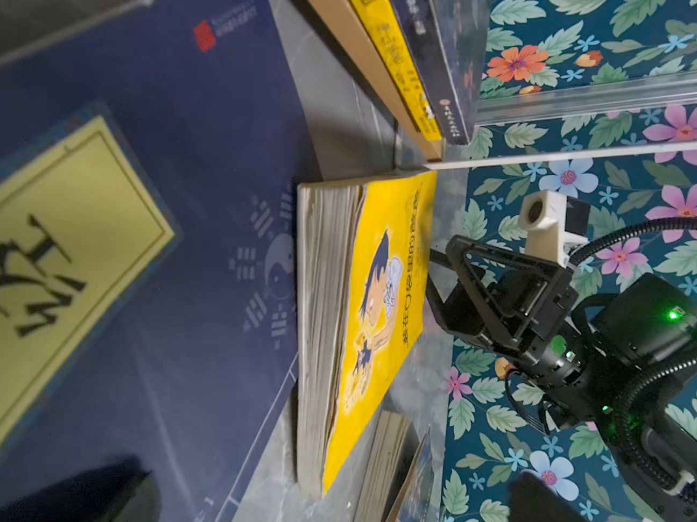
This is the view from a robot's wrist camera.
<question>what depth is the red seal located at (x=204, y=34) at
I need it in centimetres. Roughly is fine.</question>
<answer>10 centimetres</answer>
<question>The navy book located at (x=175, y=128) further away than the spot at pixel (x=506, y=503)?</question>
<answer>no</answer>
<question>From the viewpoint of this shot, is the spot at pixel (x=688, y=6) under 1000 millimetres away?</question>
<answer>yes</answer>
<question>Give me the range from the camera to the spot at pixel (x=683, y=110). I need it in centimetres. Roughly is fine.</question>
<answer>62 centimetres</answer>
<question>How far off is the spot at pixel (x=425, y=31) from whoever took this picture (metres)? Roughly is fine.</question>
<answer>0.13 metres</answer>
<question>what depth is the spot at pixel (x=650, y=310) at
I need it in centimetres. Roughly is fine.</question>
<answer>29 centimetres</answer>
